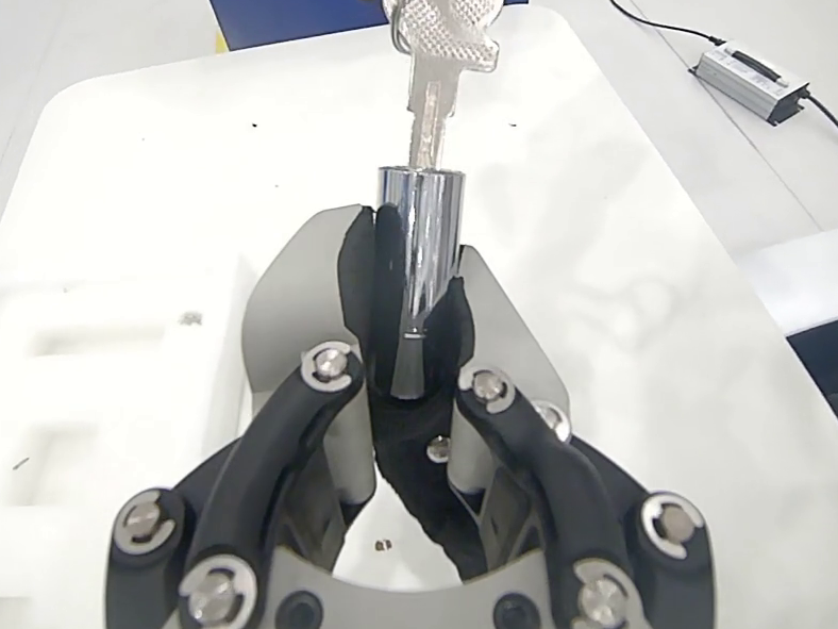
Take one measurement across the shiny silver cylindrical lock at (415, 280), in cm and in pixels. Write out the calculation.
Physical size ≈ 4.9 cm
Edge pixels: (408, 398), (422, 168)
Size in pixels = √((422 - 408)² + (398 - 168)²) = 230 px
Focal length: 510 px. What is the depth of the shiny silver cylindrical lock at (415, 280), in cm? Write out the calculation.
Depth = focal length · physical size / size in pixels = 510 · 4.9 / 230 = 10.9 cm
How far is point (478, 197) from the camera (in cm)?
43.3
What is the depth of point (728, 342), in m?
0.341
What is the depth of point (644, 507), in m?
0.072
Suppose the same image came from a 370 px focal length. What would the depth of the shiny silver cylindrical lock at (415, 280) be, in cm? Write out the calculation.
Depth = focal length · physical size / size in pixels = 370 · 4.9 / 230 = 7.9 cm
